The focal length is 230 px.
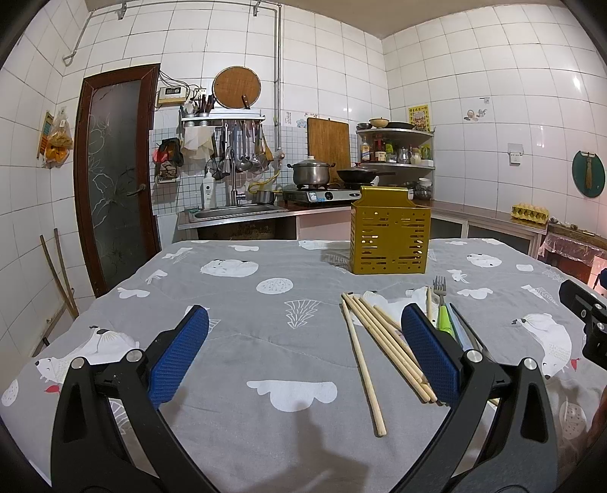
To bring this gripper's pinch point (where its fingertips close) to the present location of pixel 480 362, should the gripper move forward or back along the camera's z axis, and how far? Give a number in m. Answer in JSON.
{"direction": "back", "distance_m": 0.077}

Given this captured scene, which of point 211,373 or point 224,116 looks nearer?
point 211,373

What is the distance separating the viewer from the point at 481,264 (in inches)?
17.13

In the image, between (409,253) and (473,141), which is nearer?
(409,253)

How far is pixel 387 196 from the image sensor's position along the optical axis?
1.555 feet

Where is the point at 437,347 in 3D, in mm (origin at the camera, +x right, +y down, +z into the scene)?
(49, 39, 69)

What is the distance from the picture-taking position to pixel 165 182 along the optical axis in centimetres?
121.5

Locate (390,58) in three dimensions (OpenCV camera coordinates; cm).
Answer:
(99.5, -210.1, 194.9)

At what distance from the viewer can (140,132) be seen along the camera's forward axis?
1.18 m

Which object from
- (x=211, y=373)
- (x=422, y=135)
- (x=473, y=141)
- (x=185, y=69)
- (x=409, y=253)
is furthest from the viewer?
(x=422, y=135)

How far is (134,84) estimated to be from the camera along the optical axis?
104.8 centimetres

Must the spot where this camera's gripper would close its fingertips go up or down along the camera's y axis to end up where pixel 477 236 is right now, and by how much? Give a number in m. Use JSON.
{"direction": "up", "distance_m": 0.067}

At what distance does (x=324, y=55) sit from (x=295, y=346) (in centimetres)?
236.4

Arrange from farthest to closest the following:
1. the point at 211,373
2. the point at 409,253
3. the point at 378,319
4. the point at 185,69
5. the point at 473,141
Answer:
the point at 473,141 > the point at 185,69 > the point at 409,253 > the point at 378,319 > the point at 211,373

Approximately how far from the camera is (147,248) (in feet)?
4.58

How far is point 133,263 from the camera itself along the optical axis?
4.492ft

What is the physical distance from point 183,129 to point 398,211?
56.54 inches

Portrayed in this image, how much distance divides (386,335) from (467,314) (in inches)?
5.58

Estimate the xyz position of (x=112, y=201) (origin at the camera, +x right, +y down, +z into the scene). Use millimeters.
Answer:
(-1324, -279, 1202)

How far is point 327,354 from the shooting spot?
9.08 inches

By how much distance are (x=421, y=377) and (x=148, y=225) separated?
66.82 inches

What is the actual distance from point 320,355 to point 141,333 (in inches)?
8.88

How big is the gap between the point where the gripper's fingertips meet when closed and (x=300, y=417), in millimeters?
111

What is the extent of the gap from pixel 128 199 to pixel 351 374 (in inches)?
66.79

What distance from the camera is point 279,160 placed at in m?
1.66

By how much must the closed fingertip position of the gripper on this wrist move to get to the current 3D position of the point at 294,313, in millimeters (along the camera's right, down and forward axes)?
(-12, 63, 182)
